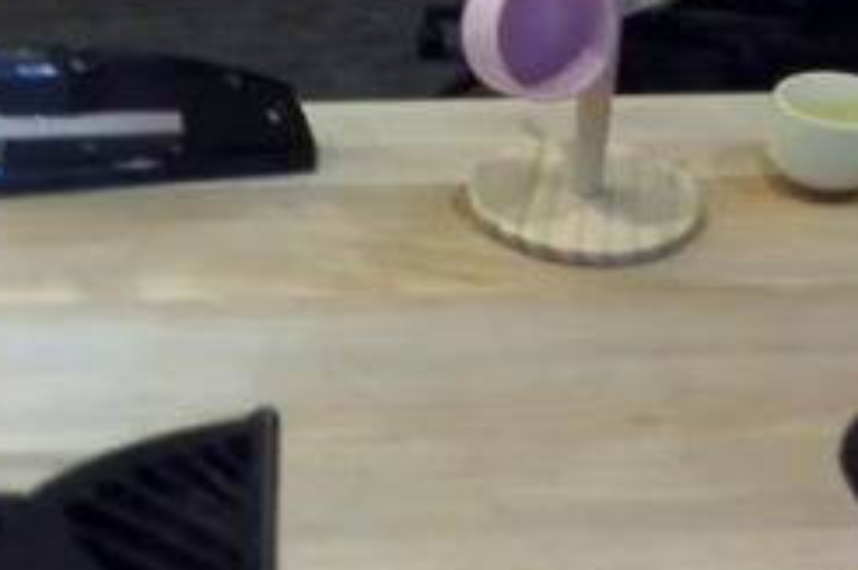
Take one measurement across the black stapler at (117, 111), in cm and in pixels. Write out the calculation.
True size ≈ 5.9 cm
Opposite edges: (117, 54), (117, 183)
Apparent size = 183 − 54 = 129 px
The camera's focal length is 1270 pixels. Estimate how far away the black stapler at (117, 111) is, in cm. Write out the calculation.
Distance from the camera = focal length × true size / apparent size = 1270 × 5.9 / 129 = 58.1 cm
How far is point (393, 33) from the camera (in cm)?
287.7
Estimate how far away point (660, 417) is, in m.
0.455
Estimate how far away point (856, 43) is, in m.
1.505
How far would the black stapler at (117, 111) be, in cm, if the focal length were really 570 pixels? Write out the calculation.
Distance from the camera = focal length × true size / apparent size = 570 × 5.9 / 129 = 26.1 cm
